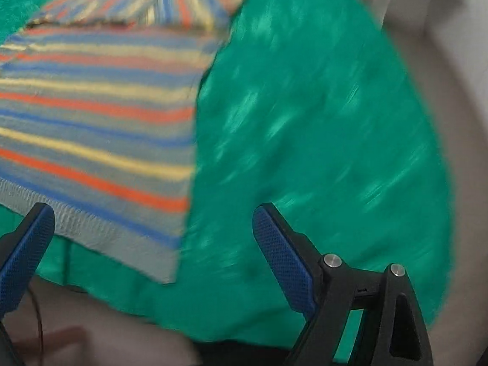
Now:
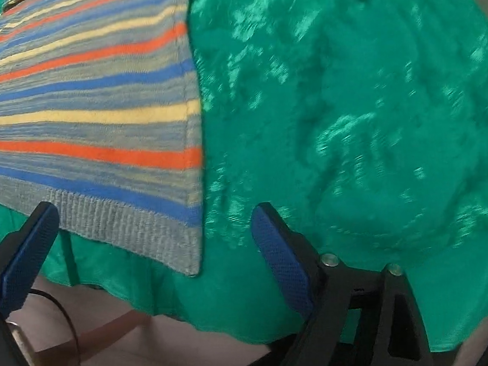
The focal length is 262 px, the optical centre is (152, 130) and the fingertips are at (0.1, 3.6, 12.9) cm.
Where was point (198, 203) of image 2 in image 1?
[180, 236]
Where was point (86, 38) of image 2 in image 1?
[110, 92]
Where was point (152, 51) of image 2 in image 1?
[164, 123]
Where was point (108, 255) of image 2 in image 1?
[100, 263]
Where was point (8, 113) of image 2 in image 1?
[28, 131]
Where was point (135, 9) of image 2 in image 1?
[154, 80]
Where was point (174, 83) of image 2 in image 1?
[178, 151]
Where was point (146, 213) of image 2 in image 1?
[140, 237]
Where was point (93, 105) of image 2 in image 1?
[110, 150]
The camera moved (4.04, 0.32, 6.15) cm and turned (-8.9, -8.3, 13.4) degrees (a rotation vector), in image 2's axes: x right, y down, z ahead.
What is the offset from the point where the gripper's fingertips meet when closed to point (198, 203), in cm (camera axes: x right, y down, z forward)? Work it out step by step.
Same point in image 1: (180, 236)
Lens distortion: small
Without the rotation = (180, 236) rotated by (8.9, 8.3, -13.4) degrees = (236, 181)
Disparity in x = 236 - 198 = 38 px
Pixels from centre = 236 - 152 = 84 px
Depth = (focal length · move right - pixels from centre · move ahead) / disparity = (262 · 4.04 - 84 · 6.15) / 38 = (1058.48 - 516.6) / 38 = 541.88 / 38 = 14.3 cm
Right of the camera = (x - centre x) · depth / focal length = (198 - 152) · 14.3 / 262 = 2.5 cm
Down from the camera = (y - centre y) · depth / focal length = (203 - 130) · 14.3 / 262 = 4.0 cm
Offset = (right, down, depth) - fingertips = (2.5, 4.0, 14.3) - (0.1, 3.6, 12.9) = (2.4, 0.4, 1.4) cm
Would the fingertips close on that exact spot? maybe
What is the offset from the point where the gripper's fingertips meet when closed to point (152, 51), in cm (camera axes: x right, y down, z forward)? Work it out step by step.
Same point in image 1: (164, 123)
Lens distortion: small
Without the rotation = (164, 123) rotated by (8.9, 8.3, -13.4) degrees = (196, 74)
Disparity in x = 196 - 152 = 44 px
Pixels from centre = 196 - 152 = 44 px
Depth = (focal length · move right - pixels from centre · move ahead) / disparity = (262 · 4.04 - 44 · 6.15) / 44 = (1058.48 - 270.6) / 44 = 787.88 / 44 = 17.9 cm
Right of the camera ≈ 0.0 cm
Down from the camera ≈ -5.6 cm
Offset = (right, down, depth) - fingertips = (0.0, -5.6, 17.9) - (0.1, 3.6, 12.9) = (-0.1, -9.2, 5.0) cm
Would the fingertips close on that exact spot? no
